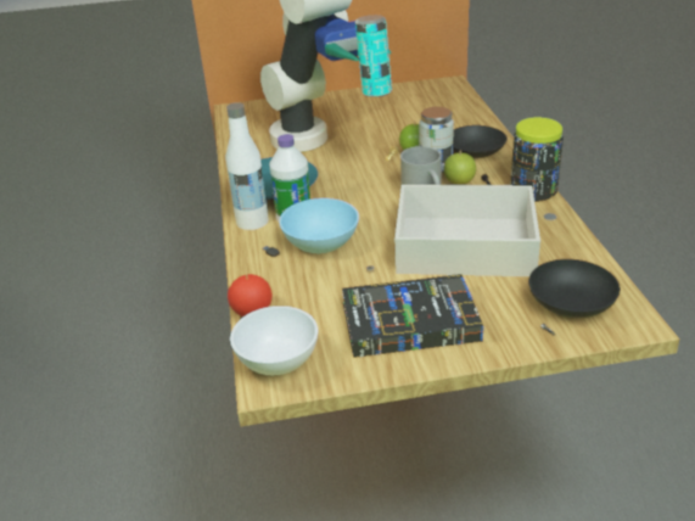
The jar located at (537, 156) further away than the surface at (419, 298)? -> Yes.
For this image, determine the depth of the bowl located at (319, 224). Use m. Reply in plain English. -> I'd say 1.41 m.
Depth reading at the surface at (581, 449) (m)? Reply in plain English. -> 1.88 m from the camera.
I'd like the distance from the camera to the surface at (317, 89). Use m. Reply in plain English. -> Around 1.65 m.
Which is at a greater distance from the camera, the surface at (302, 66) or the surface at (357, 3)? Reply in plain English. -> Probably the surface at (357, 3).
